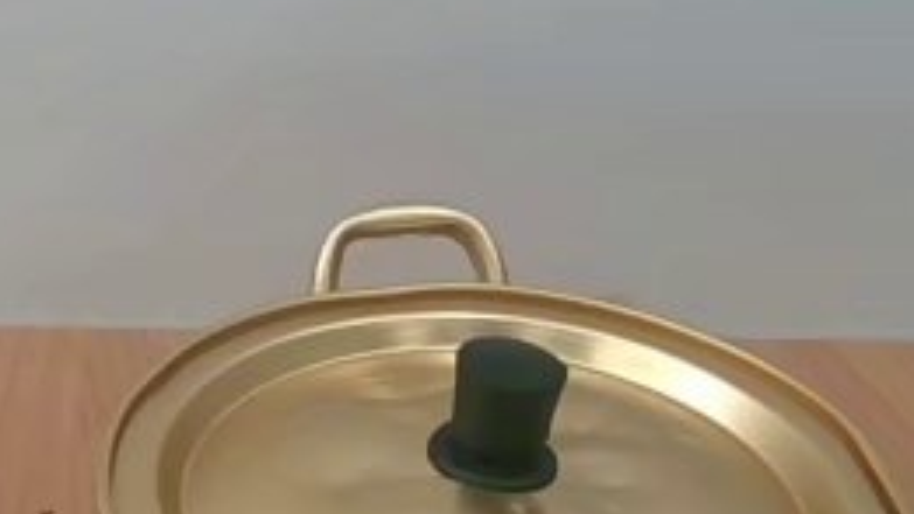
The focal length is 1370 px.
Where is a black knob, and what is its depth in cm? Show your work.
Position in the image: (513, 382)
Edges: (489, 486), (505, 337)
Size in the image = √((505 - 489)² + (486 - 337)²) = 150 px
Physical size ≈ 3.1 cm
Distance from the camera = focal length · physical size / size in the image = 1370 · 3.1 / 150 = 28.3 cm
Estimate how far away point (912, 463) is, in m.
0.438
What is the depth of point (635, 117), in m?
0.466
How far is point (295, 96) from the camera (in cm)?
45.7
